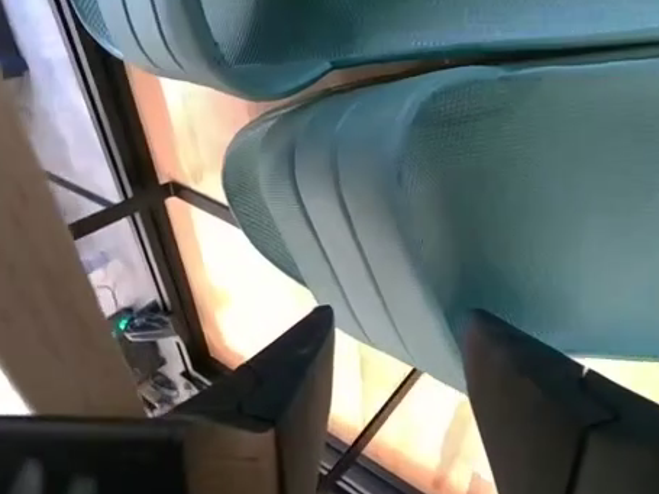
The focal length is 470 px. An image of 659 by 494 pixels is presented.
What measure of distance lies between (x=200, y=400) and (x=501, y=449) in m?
0.05

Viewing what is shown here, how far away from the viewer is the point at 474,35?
0.421 ft

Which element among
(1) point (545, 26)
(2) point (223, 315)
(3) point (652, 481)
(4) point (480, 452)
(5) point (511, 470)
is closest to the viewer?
(3) point (652, 481)

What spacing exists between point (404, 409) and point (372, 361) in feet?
0.12

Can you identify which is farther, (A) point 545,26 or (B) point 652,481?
(A) point 545,26

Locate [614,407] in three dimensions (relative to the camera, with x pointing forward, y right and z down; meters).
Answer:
(0.061, 0.039, 0.022)

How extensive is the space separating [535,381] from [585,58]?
0.09m

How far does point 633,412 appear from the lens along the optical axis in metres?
0.06

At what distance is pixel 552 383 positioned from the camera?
0.226 feet

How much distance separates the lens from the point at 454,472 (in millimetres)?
277

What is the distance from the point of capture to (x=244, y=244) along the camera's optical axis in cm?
30.0

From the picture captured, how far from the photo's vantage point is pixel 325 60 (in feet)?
0.51

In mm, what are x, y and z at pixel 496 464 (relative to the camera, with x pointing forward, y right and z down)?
(85, 31, 41)

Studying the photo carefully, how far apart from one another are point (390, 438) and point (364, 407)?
0.03 m

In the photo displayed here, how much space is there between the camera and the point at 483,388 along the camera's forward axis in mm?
90

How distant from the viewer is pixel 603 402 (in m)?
0.06

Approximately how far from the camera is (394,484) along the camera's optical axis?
0.32 meters

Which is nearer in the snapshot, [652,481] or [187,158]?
[652,481]

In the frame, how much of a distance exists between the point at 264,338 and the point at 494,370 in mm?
275

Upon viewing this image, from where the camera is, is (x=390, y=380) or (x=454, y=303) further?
(x=390, y=380)

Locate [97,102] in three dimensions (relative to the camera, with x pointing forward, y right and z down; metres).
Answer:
(0.288, -0.138, -0.087)

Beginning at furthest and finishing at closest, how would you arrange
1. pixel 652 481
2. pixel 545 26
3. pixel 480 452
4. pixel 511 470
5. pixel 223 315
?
pixel 223 315
pixel 480 452
pixel 545 26
pixel 511 470
pixel 652 481

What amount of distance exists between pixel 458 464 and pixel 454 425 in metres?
0.03
